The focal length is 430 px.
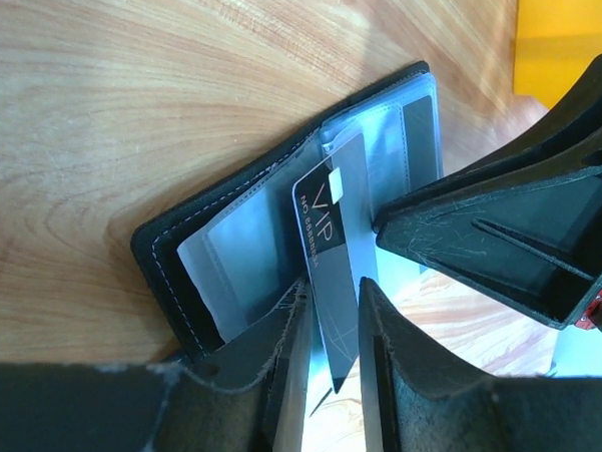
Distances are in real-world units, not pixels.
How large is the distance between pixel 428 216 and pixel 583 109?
75 mm

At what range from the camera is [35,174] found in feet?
0.32

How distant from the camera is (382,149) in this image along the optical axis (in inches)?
6.72

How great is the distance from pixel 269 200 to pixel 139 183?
0.122ft

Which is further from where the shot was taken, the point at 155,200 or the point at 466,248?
the point at 466,248

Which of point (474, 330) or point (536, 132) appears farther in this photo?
point (474, 330)

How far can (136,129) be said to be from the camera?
112 millimetres

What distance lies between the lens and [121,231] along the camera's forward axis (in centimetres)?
11.3

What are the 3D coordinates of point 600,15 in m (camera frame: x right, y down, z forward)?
(0.180, -0.127, 0.246)

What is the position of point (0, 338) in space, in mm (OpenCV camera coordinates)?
(-64, 24, 98)

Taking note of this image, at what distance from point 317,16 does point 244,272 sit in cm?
9.1

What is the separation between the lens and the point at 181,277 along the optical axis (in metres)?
0.12

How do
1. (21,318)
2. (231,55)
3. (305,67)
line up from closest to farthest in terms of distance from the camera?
(21,318) < (231,55) < (305,67)

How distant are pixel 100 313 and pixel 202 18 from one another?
82mm

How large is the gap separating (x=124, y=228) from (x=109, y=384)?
0.283ft

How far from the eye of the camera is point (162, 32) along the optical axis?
0.368ft

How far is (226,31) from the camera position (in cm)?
12.5

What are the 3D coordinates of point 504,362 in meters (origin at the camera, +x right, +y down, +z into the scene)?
(0.210, 0.141, 0.427)

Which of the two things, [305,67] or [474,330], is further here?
[474,330]

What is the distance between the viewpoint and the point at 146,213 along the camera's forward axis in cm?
11.7

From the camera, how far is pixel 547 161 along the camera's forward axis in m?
0.15

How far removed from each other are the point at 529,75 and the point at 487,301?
0.18 m

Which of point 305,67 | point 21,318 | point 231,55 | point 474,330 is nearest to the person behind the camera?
point 21,318
